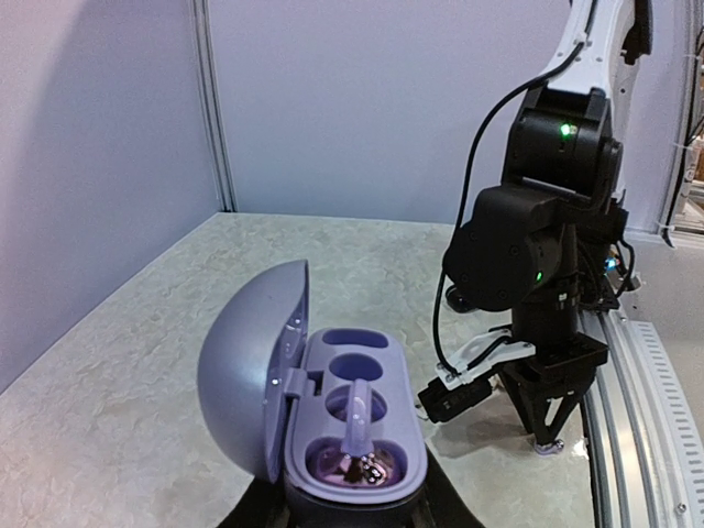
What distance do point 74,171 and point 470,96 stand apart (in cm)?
71.2

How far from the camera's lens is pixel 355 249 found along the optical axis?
646 millimetres

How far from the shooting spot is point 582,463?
0.852 ft

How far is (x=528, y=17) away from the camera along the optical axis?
1.734 feet

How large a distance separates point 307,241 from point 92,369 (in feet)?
1.40

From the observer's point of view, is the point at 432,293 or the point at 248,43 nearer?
the point at 432,293

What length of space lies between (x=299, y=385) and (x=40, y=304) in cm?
59.2

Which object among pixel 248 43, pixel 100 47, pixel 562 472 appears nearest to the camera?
pixel 562 472

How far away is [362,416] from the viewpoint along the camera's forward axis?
6.1 cm

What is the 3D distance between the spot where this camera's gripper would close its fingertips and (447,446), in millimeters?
257

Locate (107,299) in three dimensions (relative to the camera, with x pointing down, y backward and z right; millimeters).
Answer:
(71, -549, -415)

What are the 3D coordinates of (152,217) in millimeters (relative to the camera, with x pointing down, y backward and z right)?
(-82, -678, -394)

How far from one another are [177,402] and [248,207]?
0.63m

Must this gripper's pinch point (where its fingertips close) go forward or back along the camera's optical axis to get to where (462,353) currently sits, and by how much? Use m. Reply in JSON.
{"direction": "forward", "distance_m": 0.185}

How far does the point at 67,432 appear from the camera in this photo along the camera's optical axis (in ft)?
1.02

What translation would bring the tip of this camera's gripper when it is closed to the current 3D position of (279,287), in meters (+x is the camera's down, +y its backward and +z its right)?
(-0.046, 0.010, -0.016)

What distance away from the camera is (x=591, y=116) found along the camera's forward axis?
0.20 meters

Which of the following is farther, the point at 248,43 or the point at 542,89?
the point at 248,43

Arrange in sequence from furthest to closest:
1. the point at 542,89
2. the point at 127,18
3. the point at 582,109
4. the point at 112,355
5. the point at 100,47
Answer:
the point at 127,18 → the point at 100,47 → the point at 112,355 → the point at 542,89 → the point at 582,109

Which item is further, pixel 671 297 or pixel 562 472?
pixel 671 297

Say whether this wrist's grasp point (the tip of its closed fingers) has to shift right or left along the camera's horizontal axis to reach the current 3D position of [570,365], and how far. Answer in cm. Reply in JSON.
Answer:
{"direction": "right", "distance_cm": 15.7}

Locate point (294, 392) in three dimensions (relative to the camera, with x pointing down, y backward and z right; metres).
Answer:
(0.029, -0.076, -0.012)

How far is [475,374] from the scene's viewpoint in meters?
0.25

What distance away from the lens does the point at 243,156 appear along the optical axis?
853mm

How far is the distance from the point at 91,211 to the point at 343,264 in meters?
0.44

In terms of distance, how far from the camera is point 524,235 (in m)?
0.19

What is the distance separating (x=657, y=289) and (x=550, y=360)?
41.8 cm
